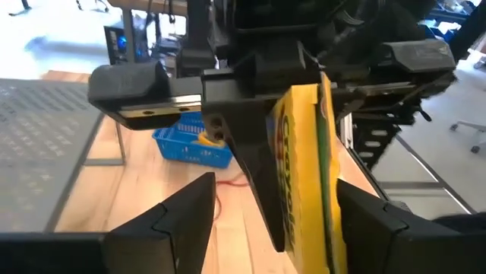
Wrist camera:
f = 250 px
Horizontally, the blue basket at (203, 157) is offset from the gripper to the left.
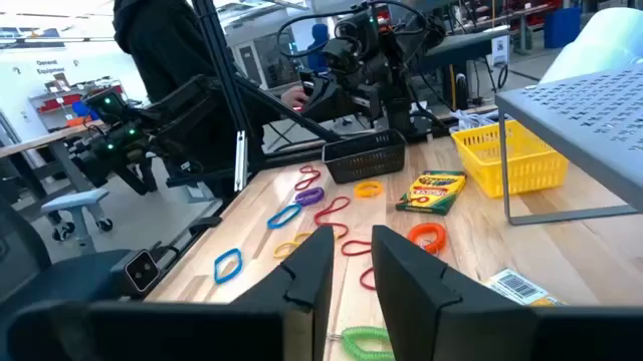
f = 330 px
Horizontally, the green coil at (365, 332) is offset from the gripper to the right.
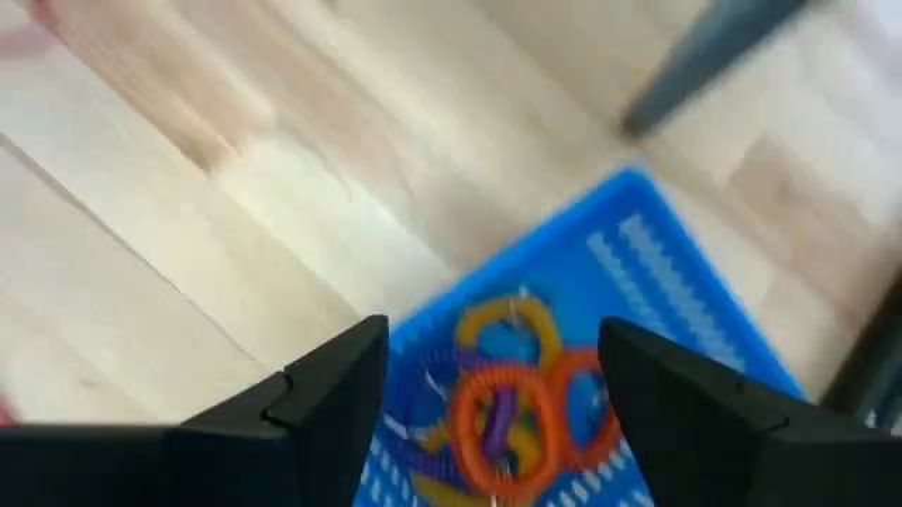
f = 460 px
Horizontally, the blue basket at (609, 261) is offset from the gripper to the right.
